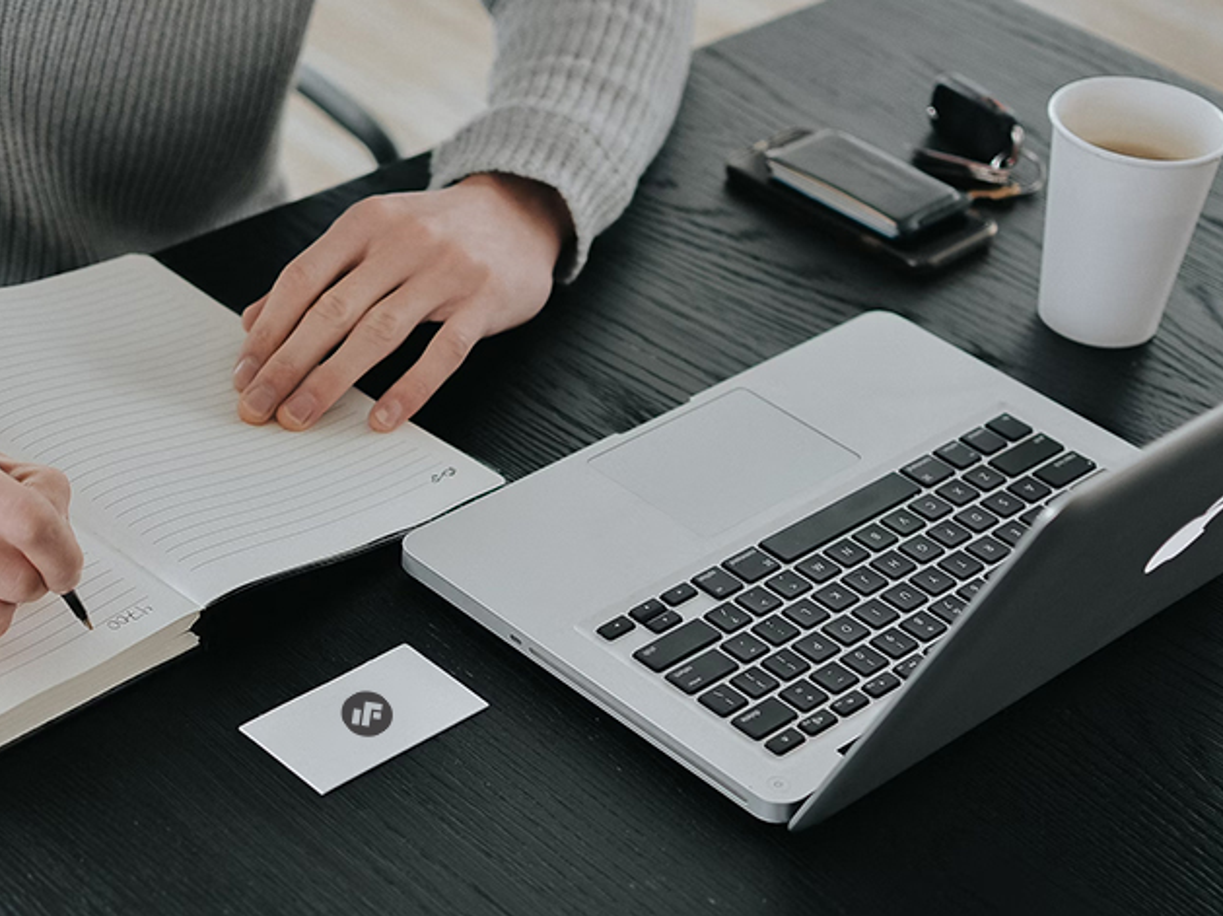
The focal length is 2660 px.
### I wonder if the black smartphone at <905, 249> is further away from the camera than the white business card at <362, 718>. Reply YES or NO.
YES

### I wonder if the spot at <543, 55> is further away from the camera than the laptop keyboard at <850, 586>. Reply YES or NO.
YES

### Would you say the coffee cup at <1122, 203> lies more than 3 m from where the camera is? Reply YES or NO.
NO

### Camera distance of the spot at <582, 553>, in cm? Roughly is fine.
110

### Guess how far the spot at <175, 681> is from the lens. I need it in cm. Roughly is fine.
105

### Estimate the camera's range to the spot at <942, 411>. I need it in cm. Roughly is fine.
120

